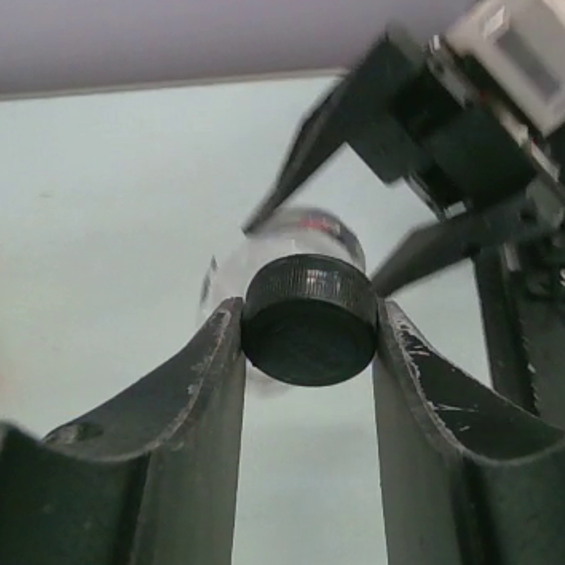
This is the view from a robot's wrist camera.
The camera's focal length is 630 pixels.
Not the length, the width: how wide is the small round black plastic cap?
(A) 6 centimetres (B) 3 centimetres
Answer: B
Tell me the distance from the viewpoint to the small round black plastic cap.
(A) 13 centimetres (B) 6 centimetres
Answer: A
